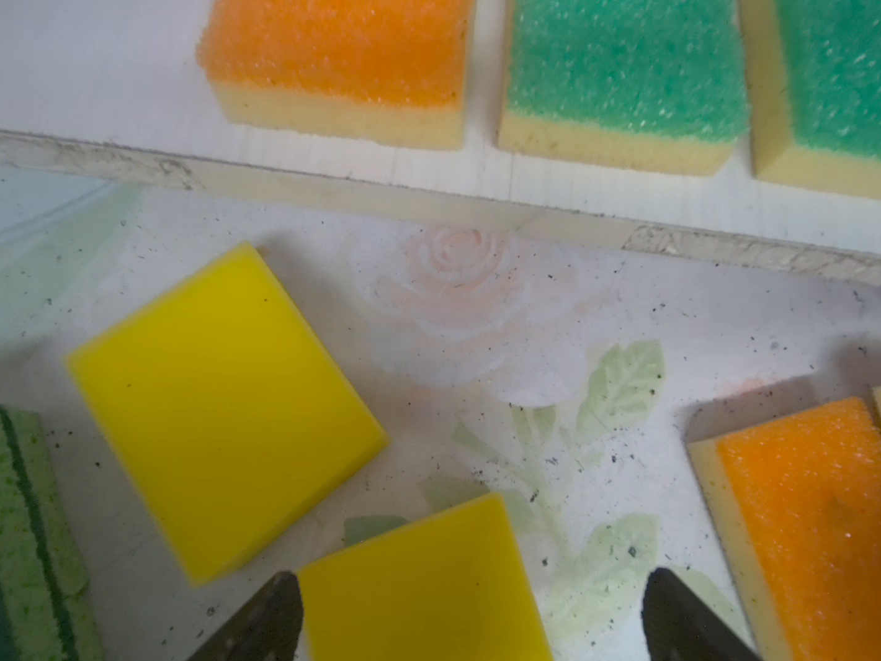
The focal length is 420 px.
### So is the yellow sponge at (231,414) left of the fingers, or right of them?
left

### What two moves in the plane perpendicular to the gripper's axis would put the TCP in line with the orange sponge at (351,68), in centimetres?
left: 3.1, up: 10.2

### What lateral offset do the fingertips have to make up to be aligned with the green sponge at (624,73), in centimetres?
right: 4.3

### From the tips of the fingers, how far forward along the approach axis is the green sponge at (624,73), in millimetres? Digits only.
74

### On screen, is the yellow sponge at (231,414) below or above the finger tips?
Above

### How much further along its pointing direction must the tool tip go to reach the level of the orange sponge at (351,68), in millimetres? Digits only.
72

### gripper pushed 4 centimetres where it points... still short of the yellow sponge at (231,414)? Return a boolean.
True

